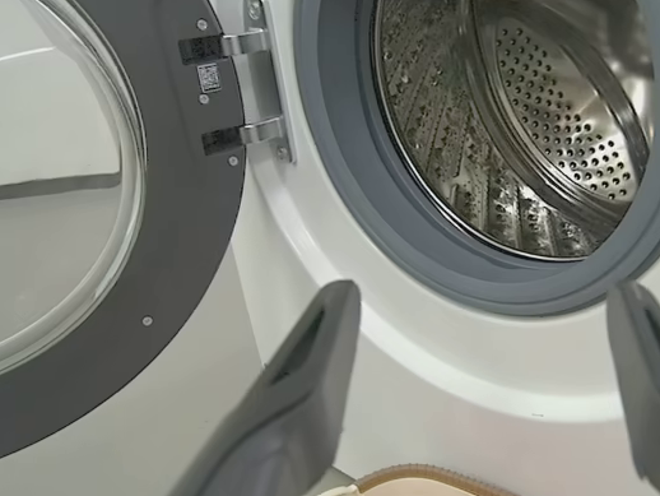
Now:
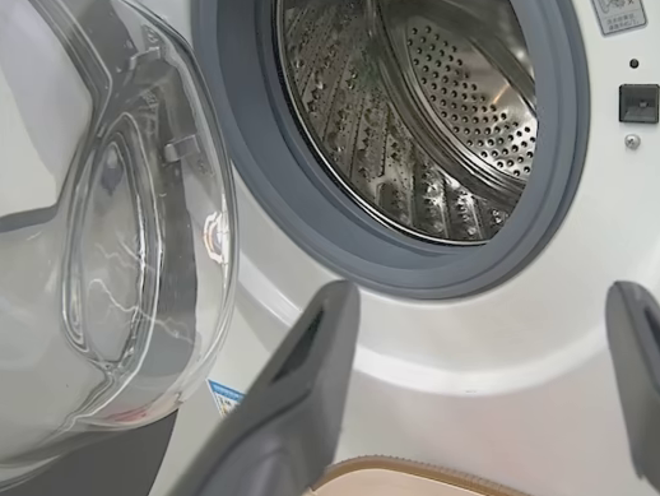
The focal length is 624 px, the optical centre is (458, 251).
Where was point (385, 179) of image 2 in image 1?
[459, 180]
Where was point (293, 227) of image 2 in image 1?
[371, 223]
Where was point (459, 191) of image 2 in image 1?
[532, 200]
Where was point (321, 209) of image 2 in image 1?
[400, 207]
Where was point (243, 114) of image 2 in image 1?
[334, 103]
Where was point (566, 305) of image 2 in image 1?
hidden
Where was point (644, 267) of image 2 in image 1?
out of view
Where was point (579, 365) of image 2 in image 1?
out of view
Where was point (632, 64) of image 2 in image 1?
out of view
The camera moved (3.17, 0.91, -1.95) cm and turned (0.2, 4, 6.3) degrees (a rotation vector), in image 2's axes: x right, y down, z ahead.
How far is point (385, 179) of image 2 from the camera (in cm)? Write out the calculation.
In image 1: (459, 180)
Lens distortion: small
Without the rotation = (459, 180) rotated by (-0.2, -4, -6.3) degrees = (408, 185)
Disparity in x = 408 − 385 = 23 px
Pixels from centre = 408 − 458 = -50 px
Depth = (focal length × move right − pixels from centre × move ahead) ÷ disparity = (624 × 3.17 − (-50) × (-1.95)) ÷ 23 = (1978.08 − 97.5) ÷ 23 = 1880.58 ÷ 23 = 81.8 cm
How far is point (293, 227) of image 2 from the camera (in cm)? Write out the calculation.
In image 1: (371, 223)
Lens distortion: small
Without the rotation = (371, 223) rotated by (-0.2, -4, -6.3) degrees = (324, 237)
Disparity in x = 324 − 293 = 31 px
Pixels from centre = 324 − 458 = -134 px
Depth = (focal length × move right − pixels from centre × move ahead) ÷ disparity = (624 × 3.17 − (-134) × (-1.95)) ÷ 31 = (1978.08 − 261.3) ÷ 31 = 1716.78 ÷ 31 = 55.4 cm
